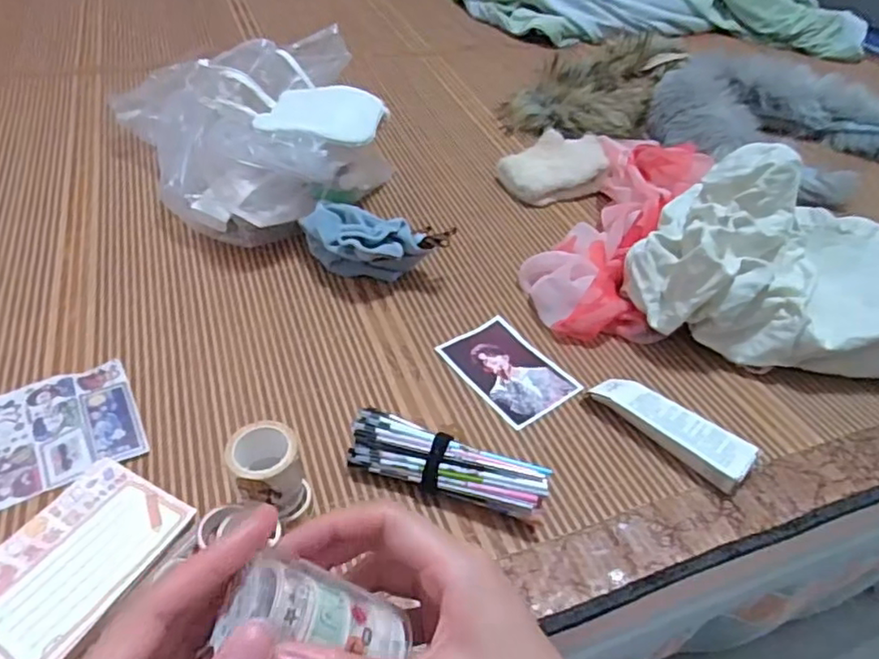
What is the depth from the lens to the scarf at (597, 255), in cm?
64.6
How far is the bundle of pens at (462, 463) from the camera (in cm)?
41.6
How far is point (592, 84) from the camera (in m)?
0.89
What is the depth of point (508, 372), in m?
0.51
